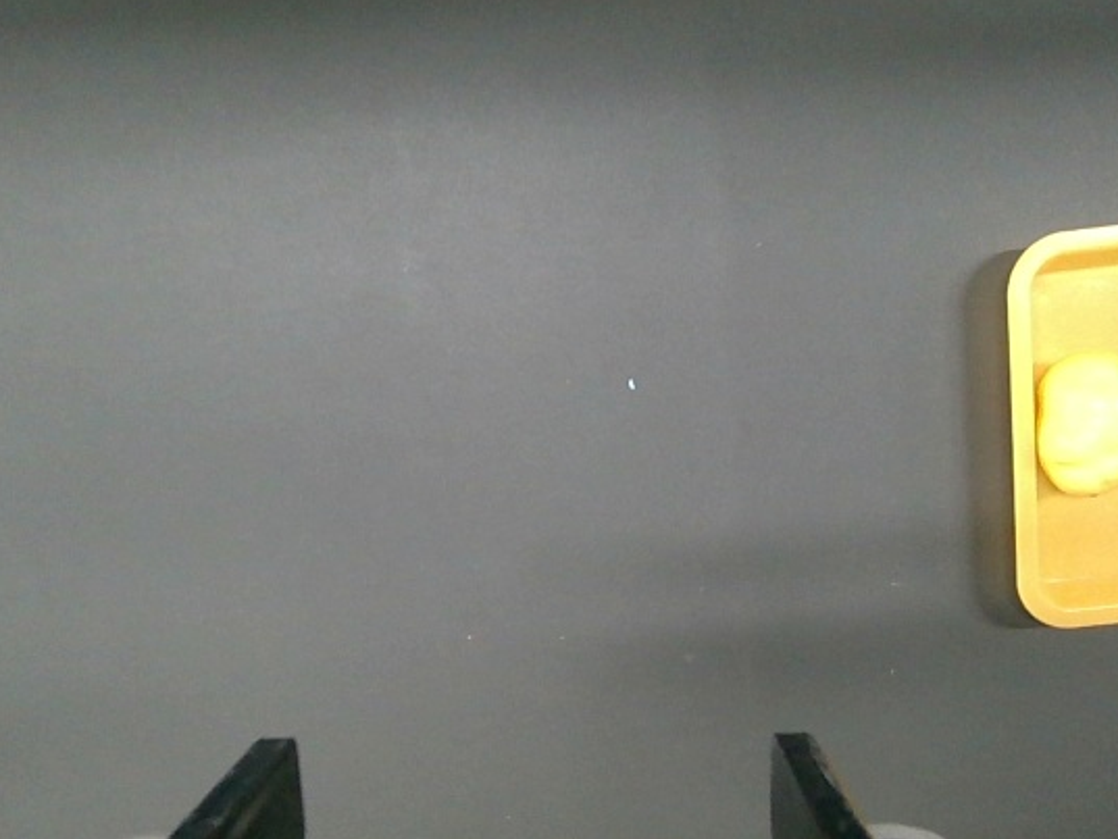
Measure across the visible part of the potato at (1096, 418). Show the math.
Physical size ~ 9.2 cm
Opposite edges: (1096, 350), (1096, 494)
Apparent size = 494 - 350 = 144 px
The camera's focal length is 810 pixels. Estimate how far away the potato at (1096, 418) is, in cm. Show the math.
Depth = focal length * physical size / apparent size = 810 * 9.2 / 144 = 51.7 cm
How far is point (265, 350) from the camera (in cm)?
55.7
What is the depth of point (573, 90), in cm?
52.6
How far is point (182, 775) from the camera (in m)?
0.608
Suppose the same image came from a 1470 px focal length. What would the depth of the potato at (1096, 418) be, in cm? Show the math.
Depth = focal length * physical size / apparent size = 1470 * 9.2 / 144 = 93.9 cm
